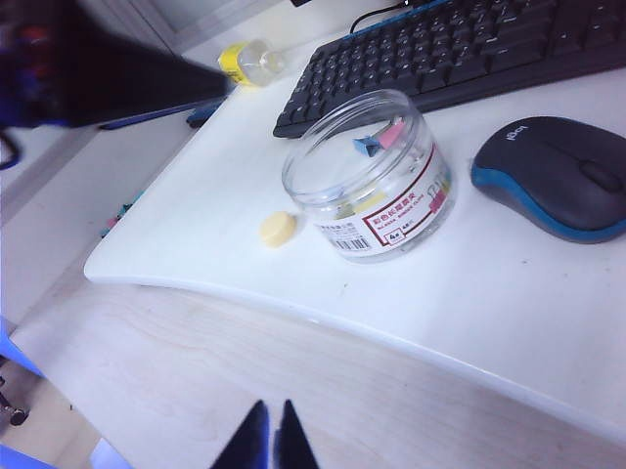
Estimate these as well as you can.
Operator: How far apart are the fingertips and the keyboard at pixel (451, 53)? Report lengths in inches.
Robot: 13.8 inches
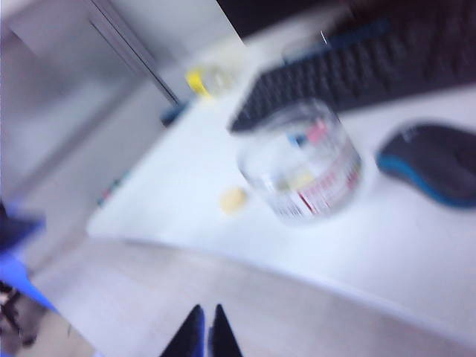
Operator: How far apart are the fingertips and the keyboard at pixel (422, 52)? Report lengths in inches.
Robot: 14.0 inches
